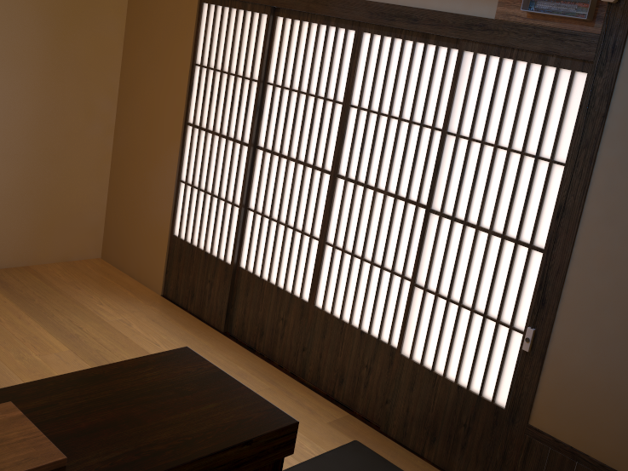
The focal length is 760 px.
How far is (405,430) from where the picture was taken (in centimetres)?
379

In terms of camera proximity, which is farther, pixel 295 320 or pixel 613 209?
pixel 295 320

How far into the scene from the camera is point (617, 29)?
9.34 ft

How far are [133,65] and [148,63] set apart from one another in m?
0.19

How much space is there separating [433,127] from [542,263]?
0.85 m

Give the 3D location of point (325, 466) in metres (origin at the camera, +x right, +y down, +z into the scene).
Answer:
(0.05, 1.06, 3.52)

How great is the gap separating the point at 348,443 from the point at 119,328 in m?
1.65

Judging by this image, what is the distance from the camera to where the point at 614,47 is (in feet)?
9.38

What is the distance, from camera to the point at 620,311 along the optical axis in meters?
2.94

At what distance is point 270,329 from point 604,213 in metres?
2.20

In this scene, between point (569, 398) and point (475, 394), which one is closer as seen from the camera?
point (569, 398)

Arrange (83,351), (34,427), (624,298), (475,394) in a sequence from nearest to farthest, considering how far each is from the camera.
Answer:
(34,427)
(624,298)
(475,394)
(83,351)

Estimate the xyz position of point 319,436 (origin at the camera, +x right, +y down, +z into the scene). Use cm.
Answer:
(3, 99, 377)

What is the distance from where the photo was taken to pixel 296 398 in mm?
4106

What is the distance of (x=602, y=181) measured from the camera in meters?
2.95

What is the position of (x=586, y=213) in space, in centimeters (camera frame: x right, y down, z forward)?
(111, -9, 301)

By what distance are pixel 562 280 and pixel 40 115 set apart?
11.8 ft

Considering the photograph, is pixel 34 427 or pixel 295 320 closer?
pixel 34 427

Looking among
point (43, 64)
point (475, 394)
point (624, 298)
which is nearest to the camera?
point (624, 298)

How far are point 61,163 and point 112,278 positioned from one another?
2.84ft

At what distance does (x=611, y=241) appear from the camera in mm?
2943

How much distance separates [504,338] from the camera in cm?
506

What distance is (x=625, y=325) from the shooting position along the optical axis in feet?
9.62
